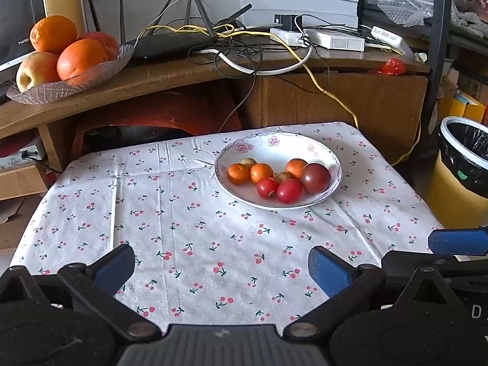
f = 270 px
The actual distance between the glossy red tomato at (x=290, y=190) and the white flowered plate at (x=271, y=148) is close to 12.3 centimetres.
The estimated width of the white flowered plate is 18.1 centimetres.
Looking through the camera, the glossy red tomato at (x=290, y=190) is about 34.3 centimetres away.
